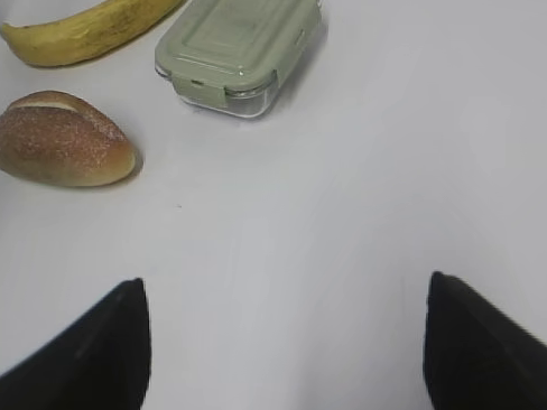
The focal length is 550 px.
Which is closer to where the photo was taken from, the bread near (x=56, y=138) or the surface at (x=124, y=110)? bread near (x=56, y=138)
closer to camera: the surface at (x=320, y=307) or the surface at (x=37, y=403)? surface at (x=37, y=403)
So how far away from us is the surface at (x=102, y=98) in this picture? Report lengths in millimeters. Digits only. 493
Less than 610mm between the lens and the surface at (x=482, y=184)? yes
